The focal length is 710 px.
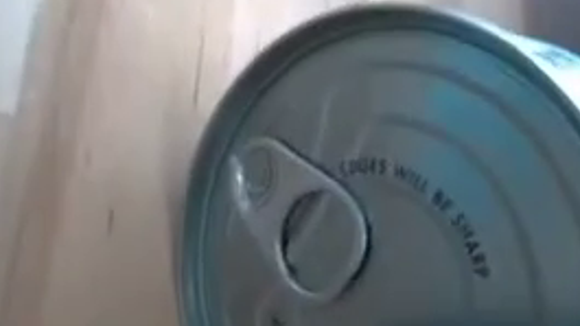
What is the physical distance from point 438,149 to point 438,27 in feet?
0.056

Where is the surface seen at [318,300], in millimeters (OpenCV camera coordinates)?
(4, 22, 110)

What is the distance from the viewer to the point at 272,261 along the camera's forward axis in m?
0.116

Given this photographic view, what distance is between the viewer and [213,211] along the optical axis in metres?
0.125

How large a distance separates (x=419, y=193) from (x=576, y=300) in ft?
0.085

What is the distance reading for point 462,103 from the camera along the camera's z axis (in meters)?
0.101

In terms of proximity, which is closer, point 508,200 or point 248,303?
point 508,200

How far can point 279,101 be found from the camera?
0.119 m

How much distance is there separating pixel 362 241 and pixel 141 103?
59mm

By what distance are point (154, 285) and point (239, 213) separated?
0.087 ft

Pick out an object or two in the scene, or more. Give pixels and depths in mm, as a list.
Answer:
- silver lid (397, 300): 104 mm

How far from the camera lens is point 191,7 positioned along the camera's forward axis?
0.157 metres

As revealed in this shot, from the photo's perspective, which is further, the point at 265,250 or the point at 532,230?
the point at 265,250

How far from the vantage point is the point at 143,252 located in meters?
0.134

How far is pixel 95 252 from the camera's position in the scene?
127 millimetres

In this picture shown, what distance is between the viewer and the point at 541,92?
0.095 m

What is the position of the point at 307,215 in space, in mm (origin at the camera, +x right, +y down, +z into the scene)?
(3, 9, 113)
